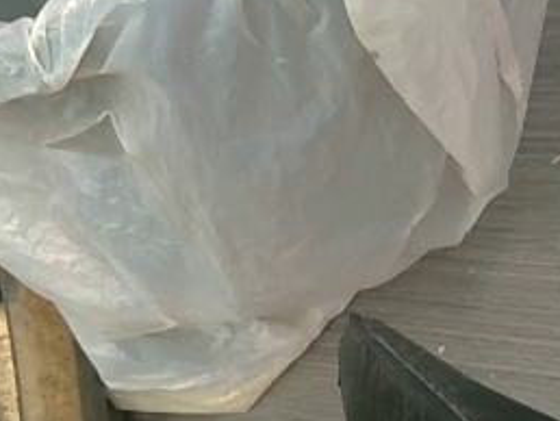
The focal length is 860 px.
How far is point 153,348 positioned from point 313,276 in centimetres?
11.2

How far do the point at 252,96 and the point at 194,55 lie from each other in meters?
0.025

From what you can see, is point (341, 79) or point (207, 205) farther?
point (207, 205)

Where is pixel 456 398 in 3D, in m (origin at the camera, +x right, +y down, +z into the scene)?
(0.021, 0.023, 0.107)

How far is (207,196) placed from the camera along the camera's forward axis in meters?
0.270

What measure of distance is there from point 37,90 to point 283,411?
10.50 inches

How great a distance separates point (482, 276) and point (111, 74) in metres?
0.259

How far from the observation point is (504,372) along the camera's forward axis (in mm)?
413

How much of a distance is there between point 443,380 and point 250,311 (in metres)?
0.225

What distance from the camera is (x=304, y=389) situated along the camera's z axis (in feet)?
1.452

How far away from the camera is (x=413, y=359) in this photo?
4.81 inches

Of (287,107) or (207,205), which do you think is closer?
(287,107)

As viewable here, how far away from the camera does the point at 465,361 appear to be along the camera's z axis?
16.54 inches

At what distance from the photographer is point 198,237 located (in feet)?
0.969

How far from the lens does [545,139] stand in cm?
44.2

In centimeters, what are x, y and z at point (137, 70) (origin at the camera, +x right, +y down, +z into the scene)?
(-3.7, -3.6, 22.1)

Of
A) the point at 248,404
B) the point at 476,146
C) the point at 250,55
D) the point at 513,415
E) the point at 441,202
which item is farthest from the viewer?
the point at 248,404

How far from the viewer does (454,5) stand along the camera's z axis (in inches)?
8.99

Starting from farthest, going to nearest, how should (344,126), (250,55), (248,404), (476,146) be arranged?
(248,404) → (476,146) → (344,126) → (250,55)

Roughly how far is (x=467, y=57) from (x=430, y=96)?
0.57 inches

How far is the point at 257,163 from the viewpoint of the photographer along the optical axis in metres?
0.261

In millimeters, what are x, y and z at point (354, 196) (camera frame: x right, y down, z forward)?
(25, -5, 296)

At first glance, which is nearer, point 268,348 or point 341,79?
point 341,79
